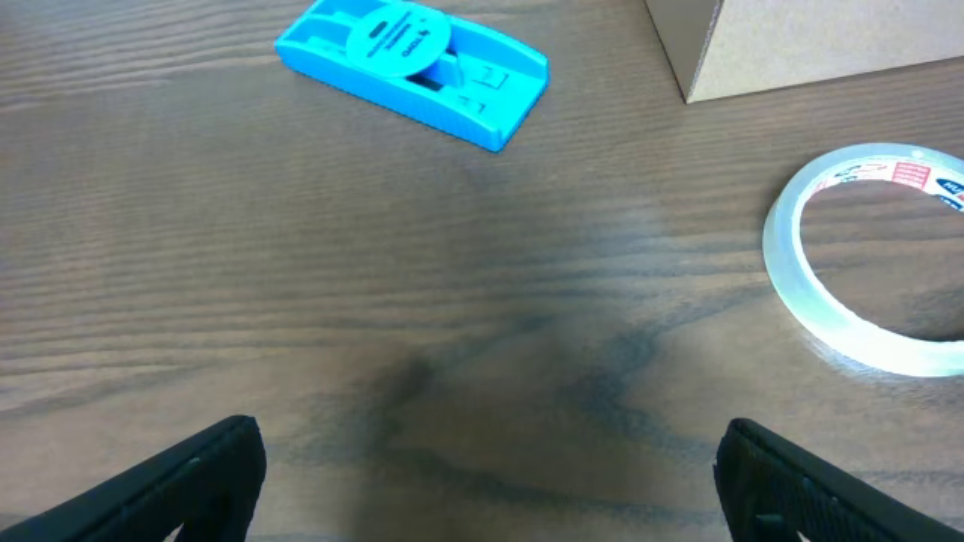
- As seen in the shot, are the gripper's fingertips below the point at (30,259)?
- yes
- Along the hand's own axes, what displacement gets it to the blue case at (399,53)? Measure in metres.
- left: 0.041 metres, then up: 0.063 metres, then forward: 0.188 metres
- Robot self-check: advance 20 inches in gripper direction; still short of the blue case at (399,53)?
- no
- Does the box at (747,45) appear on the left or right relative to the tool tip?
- right
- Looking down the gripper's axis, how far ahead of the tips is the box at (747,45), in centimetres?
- 16.4 centimetres
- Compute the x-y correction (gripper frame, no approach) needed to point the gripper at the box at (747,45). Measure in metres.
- right: 0.115 metres, then up: 0.067 metres
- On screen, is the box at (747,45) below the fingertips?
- no
